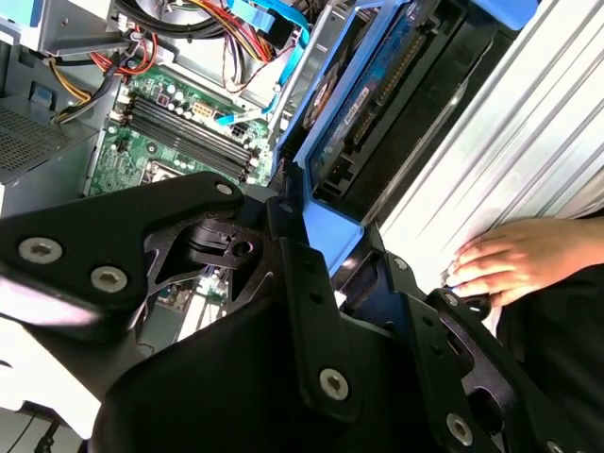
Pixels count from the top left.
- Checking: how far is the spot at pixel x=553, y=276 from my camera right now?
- Approximately 17.0 inches
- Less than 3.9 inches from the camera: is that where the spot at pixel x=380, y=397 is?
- Yes
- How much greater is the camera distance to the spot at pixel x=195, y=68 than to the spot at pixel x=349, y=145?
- Approximately 9.6 inches
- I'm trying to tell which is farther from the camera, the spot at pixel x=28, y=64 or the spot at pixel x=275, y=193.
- The spot at pixel x=28, y=64
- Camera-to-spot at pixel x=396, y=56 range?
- Approximately 4.6 inches
